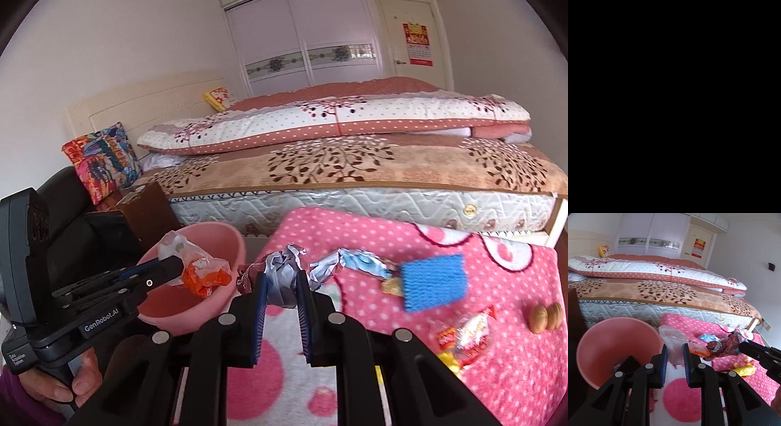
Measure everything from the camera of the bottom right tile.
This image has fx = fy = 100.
How far into the scene is the pink bin at (598, 337), counting from the camera?
A: 117 millimetres
B: 166 millimetres
C: 234 millimetres
D: 331 millimetres
C
Estimate the camera's range to the spot at pixel (706, 389).
A: 35 millimetres
B: 80 millimetres
C: 53 millimetres
C
So how far is the yellow wrapper at (744, 370) from the pink bin at (598, 337)?
A: 816 millimetres
B: 430 millimetres
B
What's the 3D distance the spot at pixel (707, 254) to the spot at pixel (714, 349)?
A: 7645 millimetres
B: 3771 millimetres
B
the yellow wrapper at (744, 370) vs the spot at pixel (628, 246), which is further away
A: the yellow wrapper at (744, 370)
B: the spot at pixel (628, 246)
B
Guess how far the spot at pixel (591, 335) is from the lens.
A: 390 millimetres
B: 208 millimetres
B
Can you tell me which is farther away, the spot at pixel (663, 321) or the spot at pixel (707, 254)?
A: the spot at pixel (663, 321)
B: the spot at pixel (707, 254)
B
Tell me how far into the scene the spot at pixel (714, 349) sits, measured from the camera.
A: 271 millimetres
B: 153 millimetres
B
